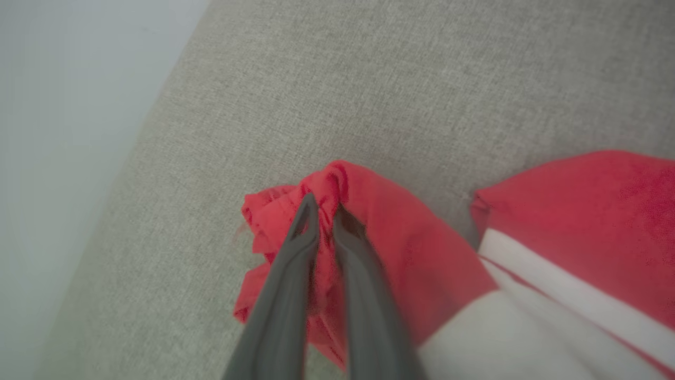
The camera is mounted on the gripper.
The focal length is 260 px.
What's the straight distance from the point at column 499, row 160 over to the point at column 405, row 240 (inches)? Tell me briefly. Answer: approx 2.5 in
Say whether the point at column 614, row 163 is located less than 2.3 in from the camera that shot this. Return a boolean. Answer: false
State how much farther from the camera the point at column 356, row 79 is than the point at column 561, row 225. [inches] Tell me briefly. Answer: 2.2 in more distance.
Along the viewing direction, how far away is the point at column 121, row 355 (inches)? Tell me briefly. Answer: Roughly 6.1 in.
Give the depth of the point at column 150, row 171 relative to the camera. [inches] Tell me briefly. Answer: 7.3 in.
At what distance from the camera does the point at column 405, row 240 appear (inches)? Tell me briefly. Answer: Roughly 3.0 in.
